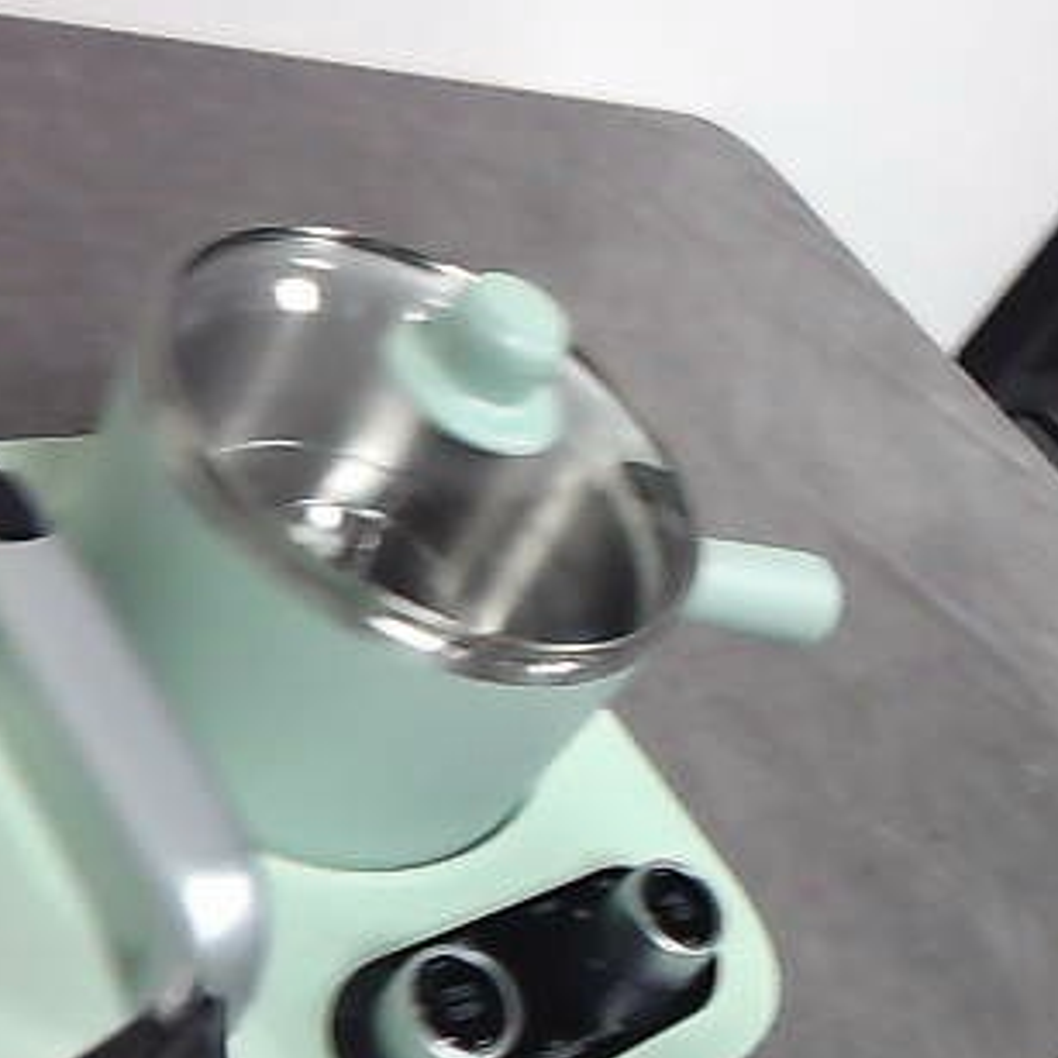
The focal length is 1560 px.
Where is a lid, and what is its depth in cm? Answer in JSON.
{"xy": [384, 415], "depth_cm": 40.2}
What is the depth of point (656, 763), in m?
0.607
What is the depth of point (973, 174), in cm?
142.1
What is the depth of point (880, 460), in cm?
89.2
